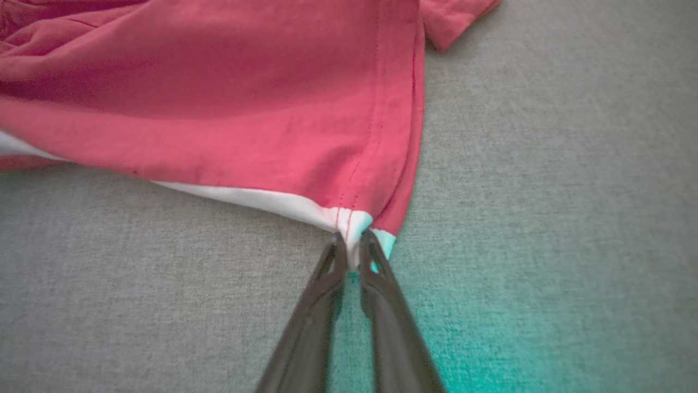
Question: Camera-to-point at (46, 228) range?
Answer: About 117 mm

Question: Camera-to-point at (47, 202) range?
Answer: About 123 mm

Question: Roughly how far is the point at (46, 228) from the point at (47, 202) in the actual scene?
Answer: About 15 mm

